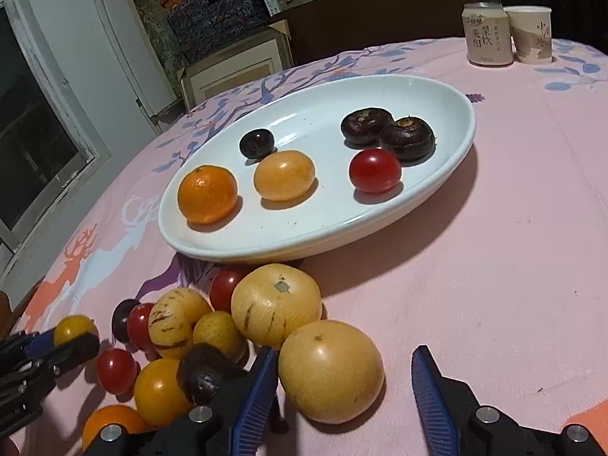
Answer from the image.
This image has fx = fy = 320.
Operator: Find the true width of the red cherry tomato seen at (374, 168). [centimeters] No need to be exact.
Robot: 3 centimeters
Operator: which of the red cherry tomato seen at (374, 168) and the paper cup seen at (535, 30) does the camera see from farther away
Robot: The paper cup
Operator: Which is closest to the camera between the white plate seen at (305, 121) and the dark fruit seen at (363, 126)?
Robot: The dark fruit
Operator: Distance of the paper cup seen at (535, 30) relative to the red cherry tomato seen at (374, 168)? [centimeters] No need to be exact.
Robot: 36 centimeters
